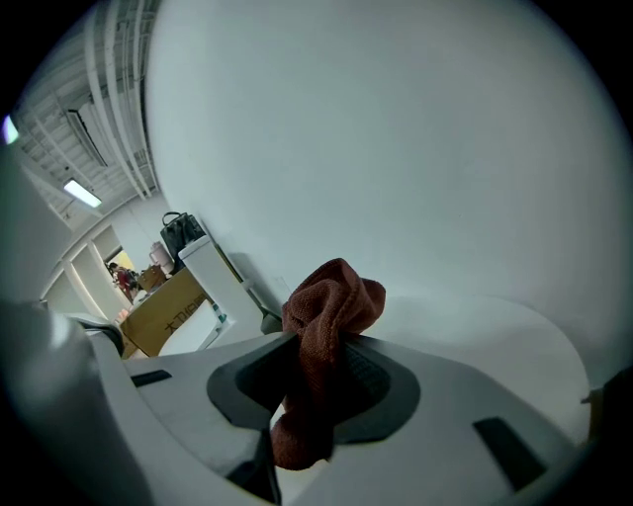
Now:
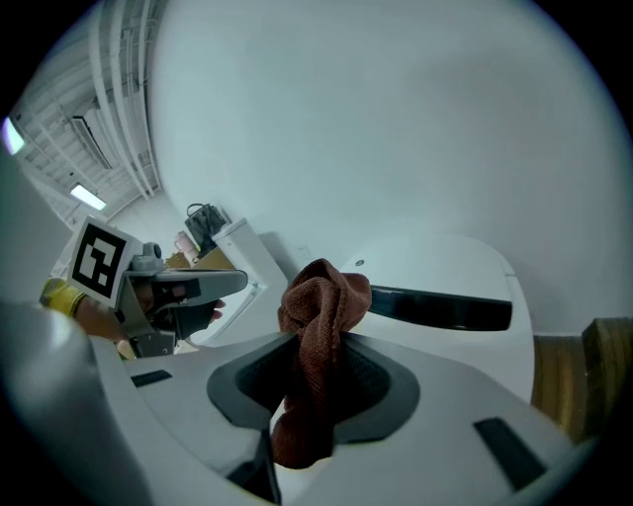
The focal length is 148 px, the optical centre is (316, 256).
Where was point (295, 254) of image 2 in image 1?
[272, 284]
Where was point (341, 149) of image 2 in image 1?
[317, 132]
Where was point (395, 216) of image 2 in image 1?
[414, 263]
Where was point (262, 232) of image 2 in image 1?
[234, 252]
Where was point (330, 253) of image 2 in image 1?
hidden
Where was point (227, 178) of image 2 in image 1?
[198, 185]
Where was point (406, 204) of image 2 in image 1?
[442, 243]
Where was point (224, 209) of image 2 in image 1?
[203, 219]
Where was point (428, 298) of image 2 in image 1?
out of view
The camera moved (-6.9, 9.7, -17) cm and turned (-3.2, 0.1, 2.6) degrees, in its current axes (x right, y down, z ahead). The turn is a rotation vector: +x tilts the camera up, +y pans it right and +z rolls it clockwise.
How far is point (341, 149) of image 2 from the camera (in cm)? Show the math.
Match in image 1: (317, 132)
Lens distortion: too large to triangulate
Depth ≈ 31.9 cm
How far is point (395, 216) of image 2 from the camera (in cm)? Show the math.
Match in image 1: (414, 263)
Lens distortion: too large to triangulate
Depth ≈ 35.6 cm
